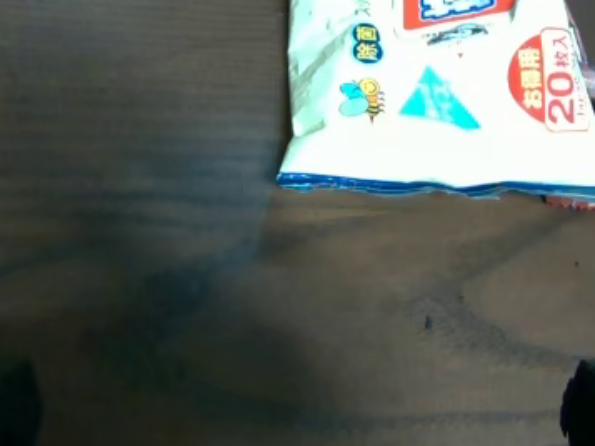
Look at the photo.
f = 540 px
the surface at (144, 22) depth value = 21 cm.
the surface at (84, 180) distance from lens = 18 cm.
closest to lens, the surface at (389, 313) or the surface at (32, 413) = The surface at (32, 413).
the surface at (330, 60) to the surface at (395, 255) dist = 7 cm.
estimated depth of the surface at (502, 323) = 20 cm.
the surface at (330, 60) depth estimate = 19 cm.
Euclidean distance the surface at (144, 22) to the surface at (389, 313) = 14 cm.
